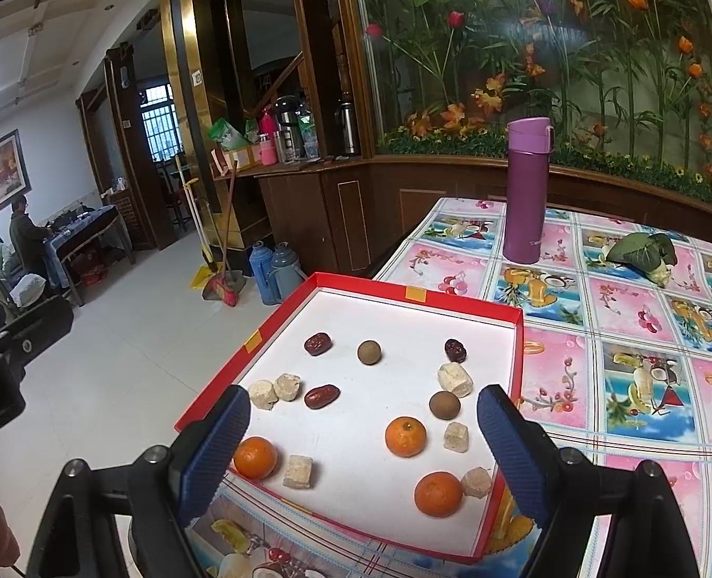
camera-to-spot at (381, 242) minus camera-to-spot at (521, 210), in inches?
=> 48.7 in
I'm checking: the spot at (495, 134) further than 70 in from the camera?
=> No
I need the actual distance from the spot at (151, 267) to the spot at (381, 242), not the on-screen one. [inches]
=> 96.5 in
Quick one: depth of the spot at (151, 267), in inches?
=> 108.6 in
